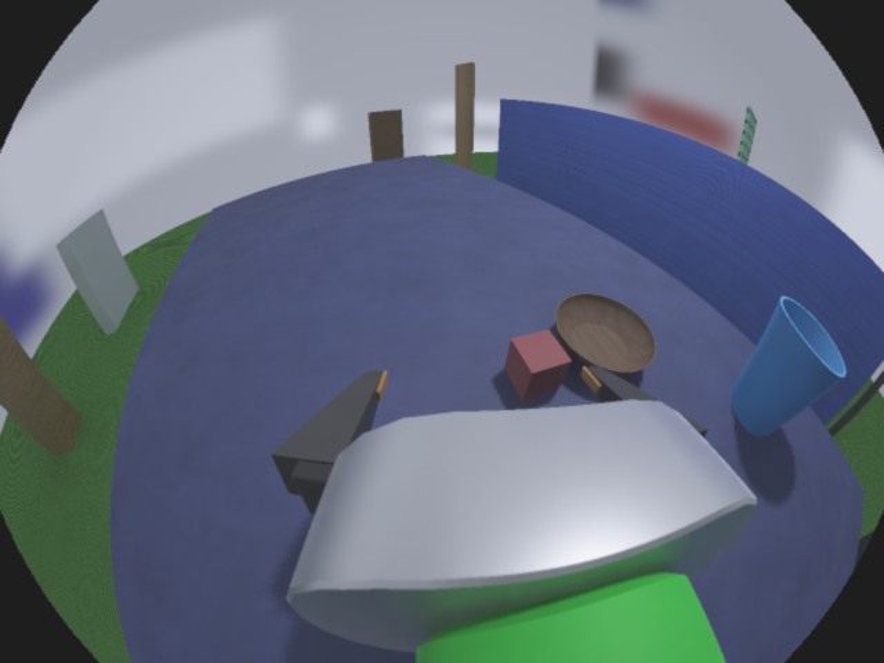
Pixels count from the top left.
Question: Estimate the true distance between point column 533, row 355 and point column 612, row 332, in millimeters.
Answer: Around 103 millimeters.

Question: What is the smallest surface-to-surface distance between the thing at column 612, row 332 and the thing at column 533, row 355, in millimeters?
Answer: Around 11 millimeters.

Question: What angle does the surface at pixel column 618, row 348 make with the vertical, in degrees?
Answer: Around 89°.

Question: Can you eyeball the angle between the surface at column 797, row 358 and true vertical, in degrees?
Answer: Around 8°.

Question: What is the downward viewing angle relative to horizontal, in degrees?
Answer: Around 44°.

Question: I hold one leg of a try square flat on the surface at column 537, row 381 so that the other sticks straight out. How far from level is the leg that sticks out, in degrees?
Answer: Around 0°.

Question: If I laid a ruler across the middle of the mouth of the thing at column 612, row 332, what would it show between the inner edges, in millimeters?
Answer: Around 85 millimeters.

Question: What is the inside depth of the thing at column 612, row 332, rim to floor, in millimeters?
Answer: Around 18 millimeters.

